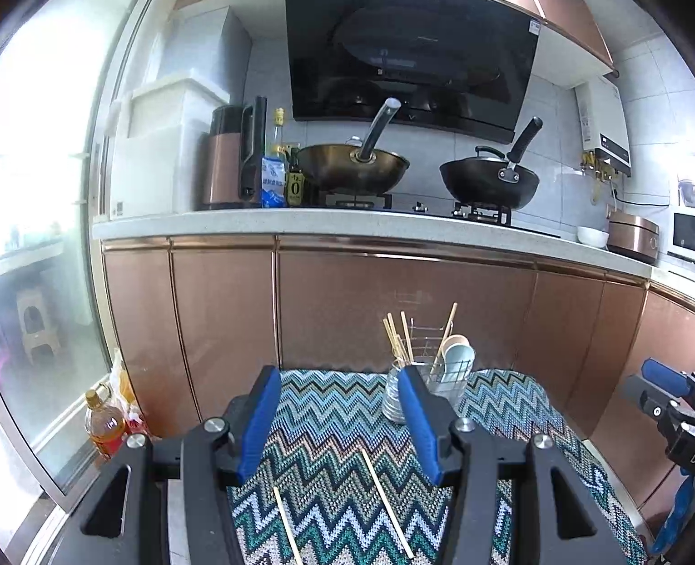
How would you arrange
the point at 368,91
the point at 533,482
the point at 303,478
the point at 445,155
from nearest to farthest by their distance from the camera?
the point at 533,482 < the point at 303,478 < the point at 368,91 < the point at 445,155

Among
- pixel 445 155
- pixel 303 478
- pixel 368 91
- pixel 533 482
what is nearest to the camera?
pixel 533 482

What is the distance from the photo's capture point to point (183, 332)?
583 millimetres

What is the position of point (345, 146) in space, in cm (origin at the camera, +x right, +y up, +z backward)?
(-0.4, 32.5, -61.0)

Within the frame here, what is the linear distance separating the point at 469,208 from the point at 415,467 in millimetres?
757

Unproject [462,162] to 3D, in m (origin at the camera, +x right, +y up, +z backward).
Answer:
(0.312, 0.328, -0.663)

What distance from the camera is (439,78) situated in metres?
0.739

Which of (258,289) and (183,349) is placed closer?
(258,289)

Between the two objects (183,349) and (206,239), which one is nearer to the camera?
(206,239)

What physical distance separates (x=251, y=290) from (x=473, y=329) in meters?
0.482

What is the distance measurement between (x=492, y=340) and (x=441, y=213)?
0.635 m

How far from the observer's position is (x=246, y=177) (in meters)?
0.543

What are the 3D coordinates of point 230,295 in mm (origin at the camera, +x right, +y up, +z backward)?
(-246, -25, -555)

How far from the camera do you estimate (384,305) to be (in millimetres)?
553

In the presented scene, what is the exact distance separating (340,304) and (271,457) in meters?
0.317

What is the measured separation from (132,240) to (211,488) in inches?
27.63

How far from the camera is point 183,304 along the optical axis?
56.5 centimetres

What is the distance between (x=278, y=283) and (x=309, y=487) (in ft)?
1.236

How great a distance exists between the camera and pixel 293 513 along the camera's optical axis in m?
0.251

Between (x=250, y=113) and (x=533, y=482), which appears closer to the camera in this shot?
(x=533, y=482)

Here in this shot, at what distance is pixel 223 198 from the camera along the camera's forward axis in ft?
1.803

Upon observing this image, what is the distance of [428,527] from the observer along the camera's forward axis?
231mm

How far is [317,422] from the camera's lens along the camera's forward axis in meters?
0.425
